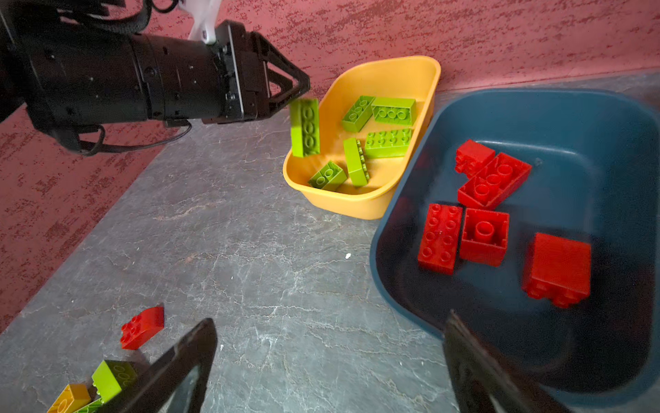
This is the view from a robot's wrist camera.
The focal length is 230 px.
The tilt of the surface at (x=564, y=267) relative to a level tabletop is 2°.
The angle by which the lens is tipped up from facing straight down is 40°.
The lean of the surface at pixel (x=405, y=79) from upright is 8°.
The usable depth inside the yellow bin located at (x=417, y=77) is 64 mm.
